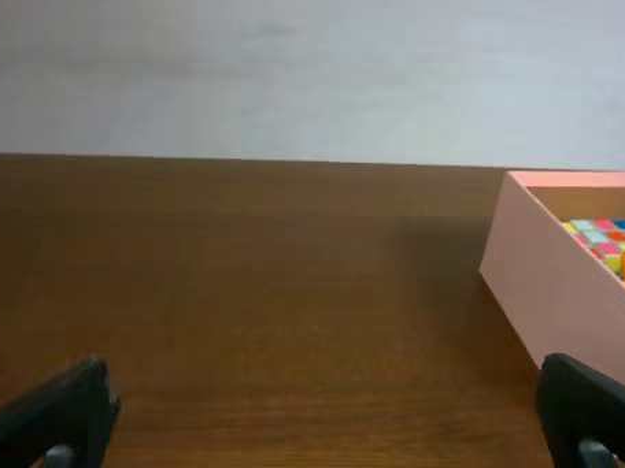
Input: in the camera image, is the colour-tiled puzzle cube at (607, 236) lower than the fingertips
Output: no
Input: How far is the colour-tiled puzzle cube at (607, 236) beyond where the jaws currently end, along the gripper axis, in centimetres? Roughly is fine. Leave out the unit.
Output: 26
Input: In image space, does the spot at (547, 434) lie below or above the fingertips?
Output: below
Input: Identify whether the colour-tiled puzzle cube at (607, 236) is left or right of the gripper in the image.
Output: right
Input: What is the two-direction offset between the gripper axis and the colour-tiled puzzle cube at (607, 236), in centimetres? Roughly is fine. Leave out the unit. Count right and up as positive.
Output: 23, -10
